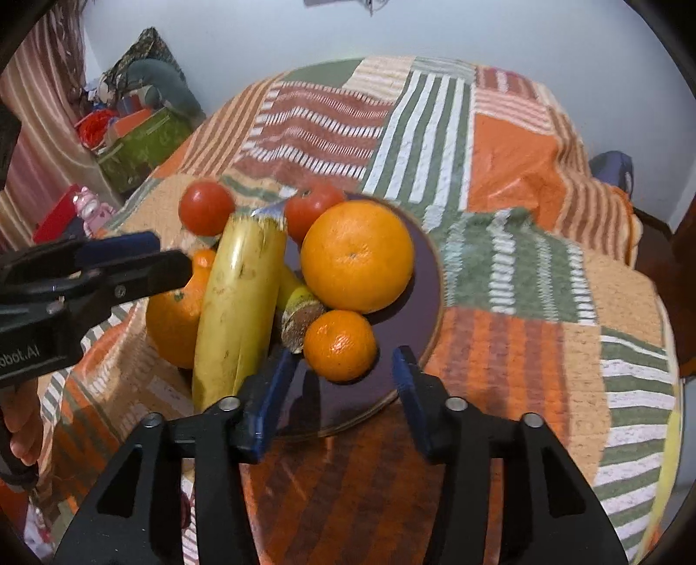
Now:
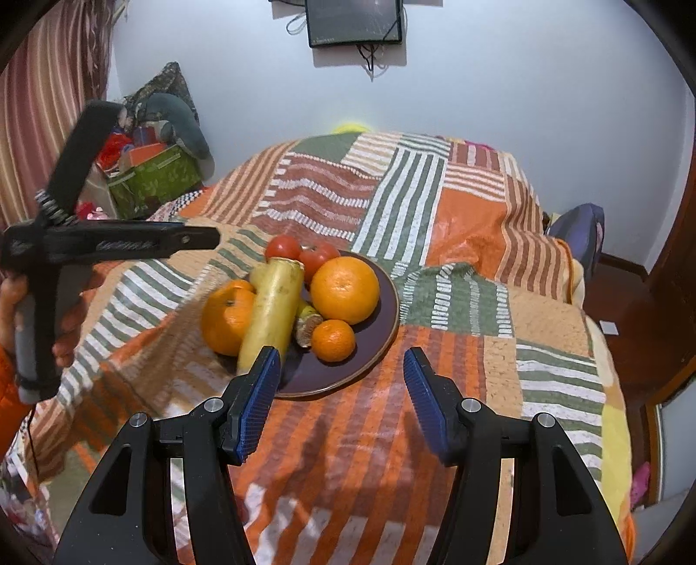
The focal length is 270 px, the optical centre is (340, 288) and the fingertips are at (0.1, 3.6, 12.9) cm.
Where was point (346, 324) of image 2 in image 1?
[360, 318]
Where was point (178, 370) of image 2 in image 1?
[139, 391]
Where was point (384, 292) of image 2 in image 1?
[419, 254]
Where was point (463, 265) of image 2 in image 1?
[521, 211]
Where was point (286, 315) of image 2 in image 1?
[255, 313]
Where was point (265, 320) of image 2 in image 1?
[219, 328]
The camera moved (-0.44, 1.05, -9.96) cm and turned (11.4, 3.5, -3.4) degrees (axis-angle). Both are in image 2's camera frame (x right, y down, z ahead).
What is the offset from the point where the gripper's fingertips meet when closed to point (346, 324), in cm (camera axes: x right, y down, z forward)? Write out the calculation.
Same point in image 1: (360, 318)
Lens distortion: small
With the camera's turn undone = (360, 318) rotated by (-11.4, -3.5, 3.4) degrees = (340, 375)
Disparity in y = 375 - 324 = 51 px
Pixels from centre = 375 - 288 = 87 px
Depth = (focal length × move down - pixels from centre × move ahead) / disparity = (270 × 1.05 - 87 × (-9.96)) / 51 = (283.5 - (-866.52)) / 51 = 1150.02 / 51 = 22.5 cm
Right of the camera = (x - centre x) × depth / focal length = (346 - 340) × 22.5 / 270 = 0.5 cm
Down from the camera = (y - centre y) × depth / focal length = (324 - 288) × 22.5 / 270 = 3.0 cm
From the fingertips = (right, down, depth) - fingertips = (0.5, 3.0, 22.5) - (0.1, 3.6, 12.9) = (0.4, -0.6, 9.6) cm
Would the fingertips close on that exact spot? no
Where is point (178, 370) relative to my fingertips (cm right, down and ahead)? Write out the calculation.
Same point in image 1: (139, 391)
Lens distortion: too large to triangulate
Depth ≈ 22.2 cm
Right of the camera ≈ -16.0 cm
Down from the camera ≈ 8.1 cm
From the fingertips = (right, down, depth) - fingertips = (-16.0, 8.1, 22.2) - (0.1, 3.6, 12.9) = (-16.1, 4.5, 9.3) cm
Would the fingertips close on that exact spot? no
